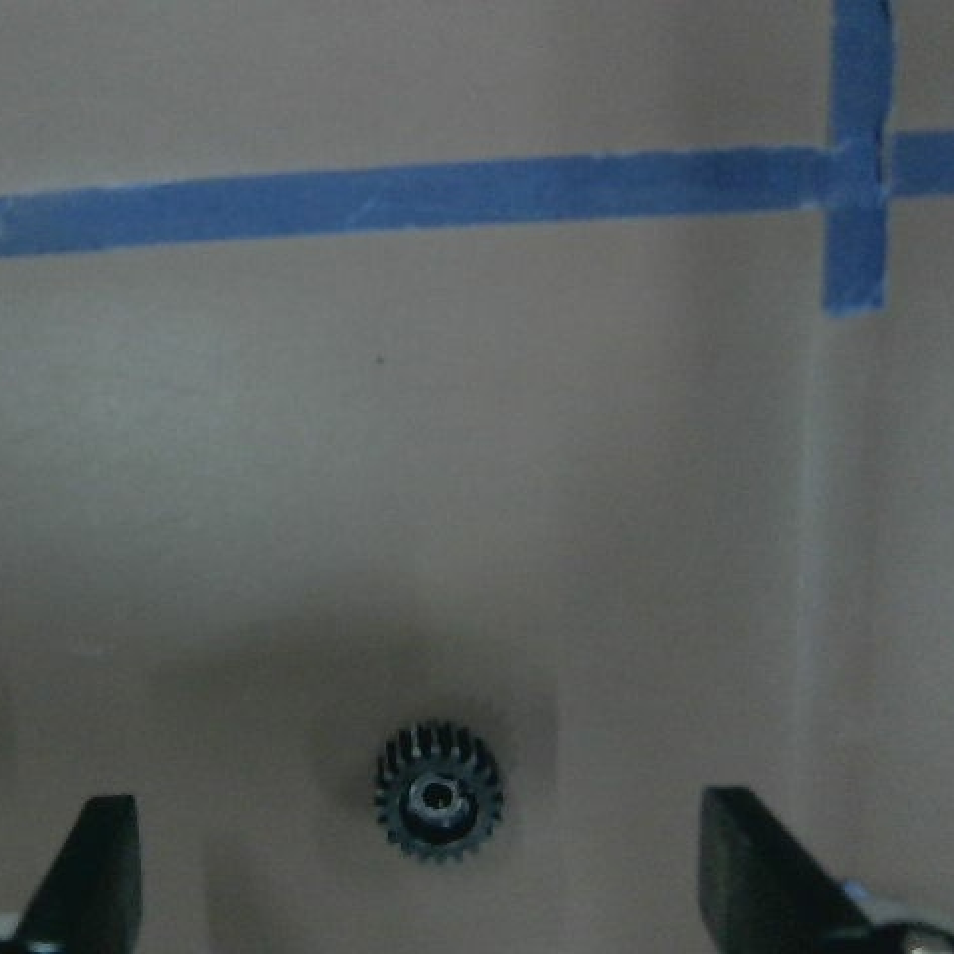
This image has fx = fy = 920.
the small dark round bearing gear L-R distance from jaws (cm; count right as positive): 0.5
